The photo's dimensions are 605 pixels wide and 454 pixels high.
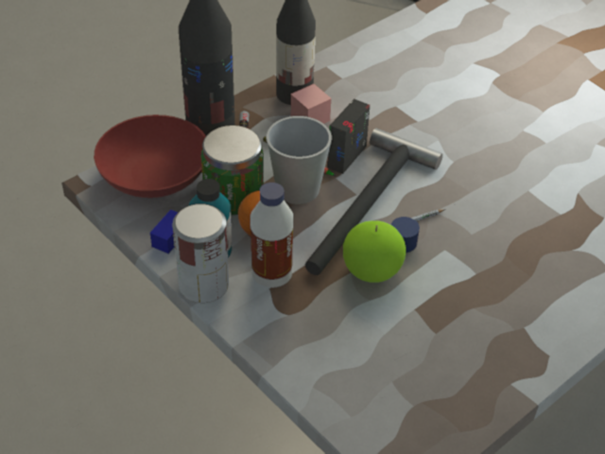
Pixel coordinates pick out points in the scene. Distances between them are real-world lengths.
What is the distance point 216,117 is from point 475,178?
0.40m

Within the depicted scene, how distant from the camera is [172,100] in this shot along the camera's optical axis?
2944 millimetres

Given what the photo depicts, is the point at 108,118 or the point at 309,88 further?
the point at 108,118

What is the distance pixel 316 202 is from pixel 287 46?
0.833ft

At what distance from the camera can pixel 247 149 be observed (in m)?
1.37

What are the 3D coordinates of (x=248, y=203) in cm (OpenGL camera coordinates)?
(-7.4, 3.1, -135.6)

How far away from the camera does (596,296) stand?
1329 millimetres

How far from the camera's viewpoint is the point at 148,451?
2.12 m

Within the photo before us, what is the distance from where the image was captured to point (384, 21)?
1768mm

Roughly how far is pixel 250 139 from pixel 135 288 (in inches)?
44.69

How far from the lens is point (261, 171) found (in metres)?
1.39

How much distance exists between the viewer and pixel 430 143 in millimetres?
1540

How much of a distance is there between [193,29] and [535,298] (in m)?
0.59

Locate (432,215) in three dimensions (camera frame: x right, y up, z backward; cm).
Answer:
(18.4, 1.7, -142.4)

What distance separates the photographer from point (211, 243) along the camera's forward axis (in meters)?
1.23

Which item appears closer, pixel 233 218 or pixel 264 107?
pixel 233 218

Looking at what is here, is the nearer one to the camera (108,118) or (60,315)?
(60,315)
